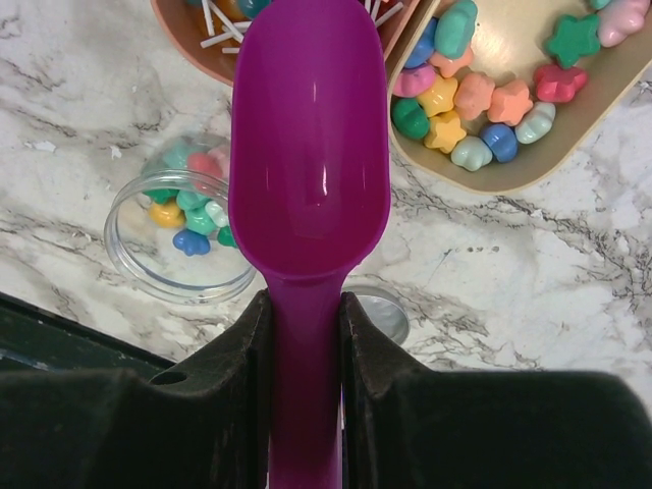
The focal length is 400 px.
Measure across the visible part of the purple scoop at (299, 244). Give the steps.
True span ≈ 4.7 cm
Endpoints: (239, 244), (375, 244)
Span in the image = 375 - 239 = 136 px
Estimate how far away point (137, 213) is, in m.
0.27
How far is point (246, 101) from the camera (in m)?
0.16
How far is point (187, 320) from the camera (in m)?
0.34
